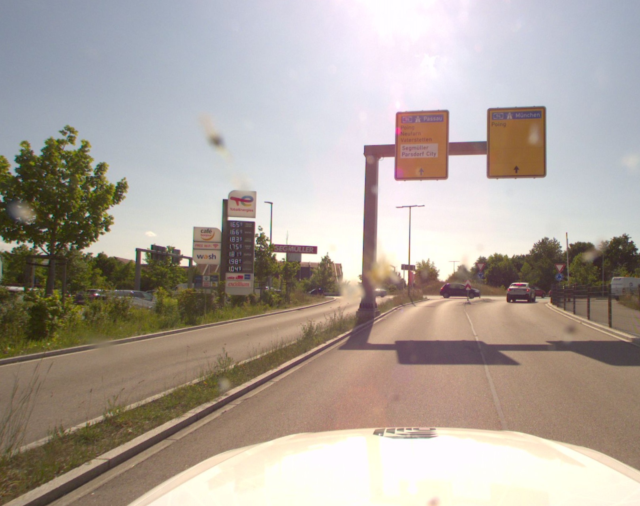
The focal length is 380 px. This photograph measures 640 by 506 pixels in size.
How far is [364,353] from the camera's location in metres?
8.36

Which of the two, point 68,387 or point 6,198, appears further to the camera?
point 6,198

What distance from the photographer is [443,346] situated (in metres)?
8.69

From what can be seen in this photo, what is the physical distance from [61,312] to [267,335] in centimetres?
469

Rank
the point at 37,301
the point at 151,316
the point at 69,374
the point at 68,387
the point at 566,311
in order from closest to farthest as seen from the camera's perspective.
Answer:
the point at 68,387, the point at 69,374, the point at 37,301, the point at 151,316, the point at 566,311

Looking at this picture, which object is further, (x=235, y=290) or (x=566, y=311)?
(x=235, y=290)

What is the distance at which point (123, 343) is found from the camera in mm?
10076

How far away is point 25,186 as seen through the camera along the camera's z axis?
11467 mm

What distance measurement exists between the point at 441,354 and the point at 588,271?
69695mm

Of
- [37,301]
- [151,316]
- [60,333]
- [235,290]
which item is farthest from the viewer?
[235,290]

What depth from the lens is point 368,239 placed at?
1683 cm

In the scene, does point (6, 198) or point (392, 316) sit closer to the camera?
point (6, 198)

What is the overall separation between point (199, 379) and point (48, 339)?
4.56 m

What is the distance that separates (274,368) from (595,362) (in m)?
5.84

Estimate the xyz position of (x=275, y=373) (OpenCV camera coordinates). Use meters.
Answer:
(-0.68, 2.02, 6.64)

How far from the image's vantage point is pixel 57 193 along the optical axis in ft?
41.4

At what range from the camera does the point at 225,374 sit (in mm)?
6512

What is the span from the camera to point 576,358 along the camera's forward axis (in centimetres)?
647

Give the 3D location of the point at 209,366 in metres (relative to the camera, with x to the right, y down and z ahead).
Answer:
(-1.92, 2.07, 7.44)

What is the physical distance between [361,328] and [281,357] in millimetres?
5542

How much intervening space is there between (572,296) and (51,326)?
1799 cm

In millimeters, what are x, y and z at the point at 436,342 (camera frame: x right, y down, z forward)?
(3012, 2254, 9330)

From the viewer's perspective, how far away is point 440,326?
1246 centimetres
